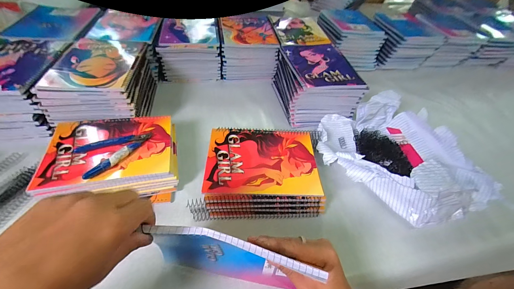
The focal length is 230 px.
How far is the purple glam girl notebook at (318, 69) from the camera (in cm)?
55.2
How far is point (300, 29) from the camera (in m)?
0.67
